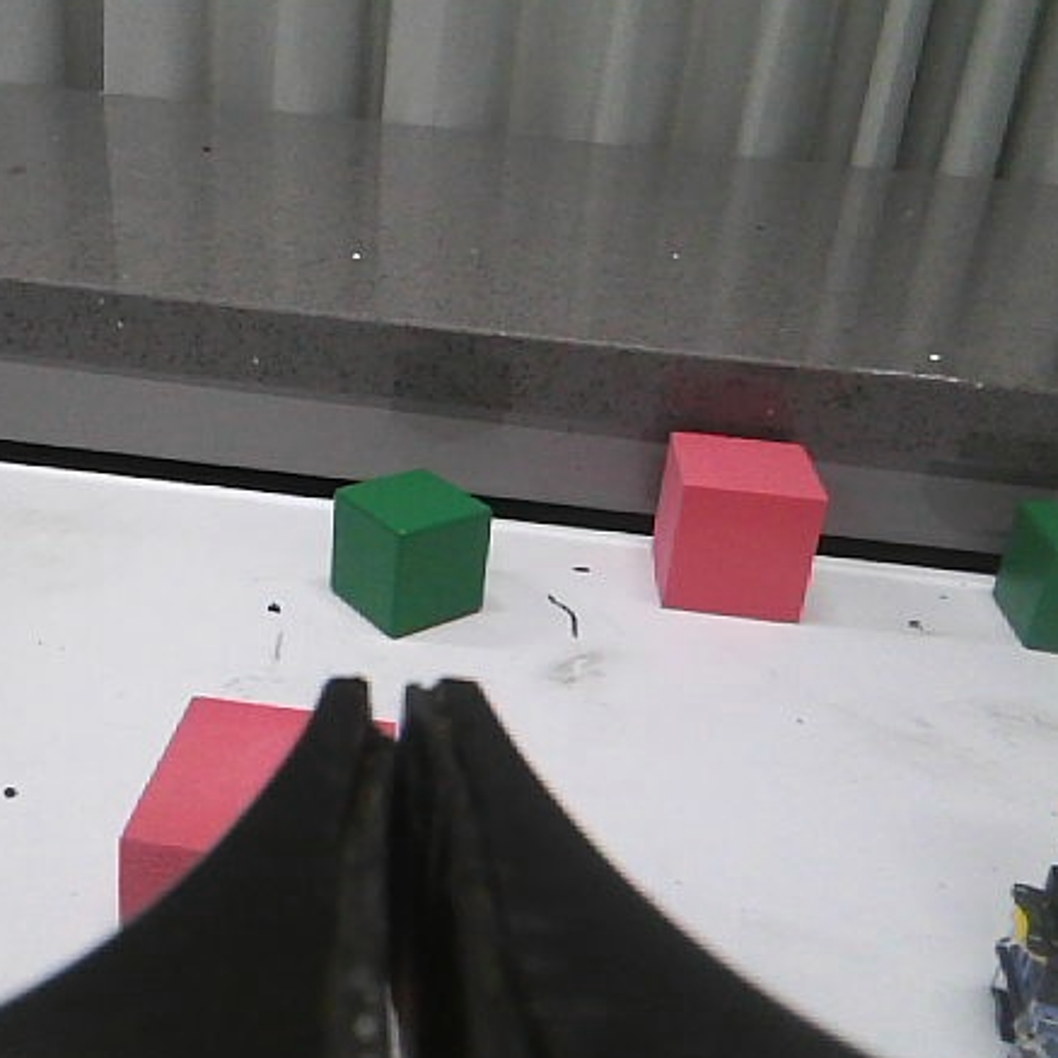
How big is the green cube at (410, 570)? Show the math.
Real size ≈ 6.9 cm
Opposite edges: (410, 472), (410, 631)
Size in the image = 631 − 472 = 159 px
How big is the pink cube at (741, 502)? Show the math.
Real size ≈ 7.9 cm
Opposite edges: (728, 612), (750, 439)
Size in the image = √((750 − 728)² + (612 − 439)²) = 174 px
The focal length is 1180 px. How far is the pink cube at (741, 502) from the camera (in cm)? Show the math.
Depth = focal length × real size / size in the image = 1180 × 7.9 / 174 = 53.6 cm
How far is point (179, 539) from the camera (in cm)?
54.5
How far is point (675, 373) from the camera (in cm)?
54.9
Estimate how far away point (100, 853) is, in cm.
36.0
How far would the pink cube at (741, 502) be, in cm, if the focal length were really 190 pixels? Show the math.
Depth = focal length × real size / size in the image = 190 × 7.9 / 174 = 8.6 cm
